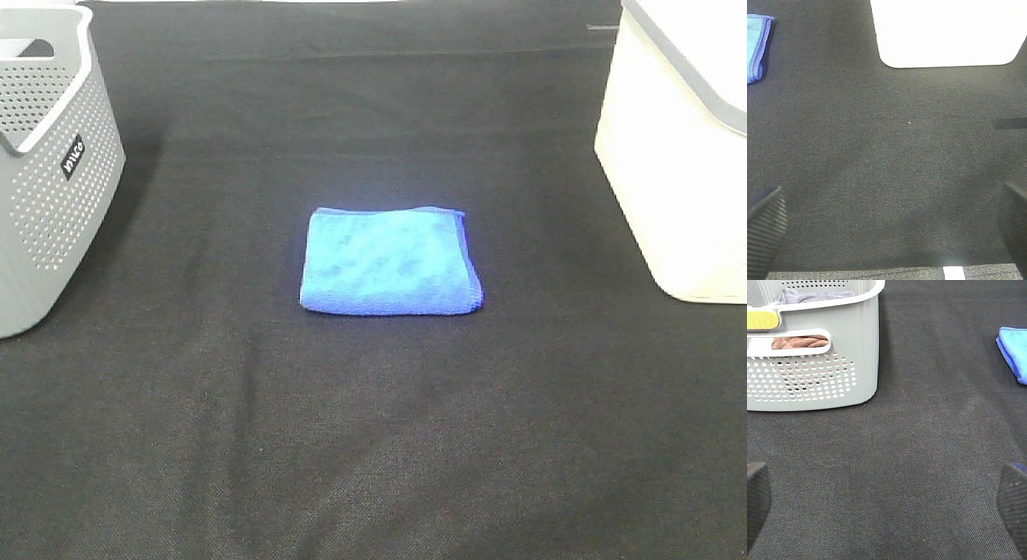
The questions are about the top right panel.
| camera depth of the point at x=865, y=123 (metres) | 0.421 |
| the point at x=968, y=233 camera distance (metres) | 0.344 |
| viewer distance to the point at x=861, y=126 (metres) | 0.420 |
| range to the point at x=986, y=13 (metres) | 0.398 |
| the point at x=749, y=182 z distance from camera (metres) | 0.373 |
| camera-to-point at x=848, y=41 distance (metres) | 0.507 |
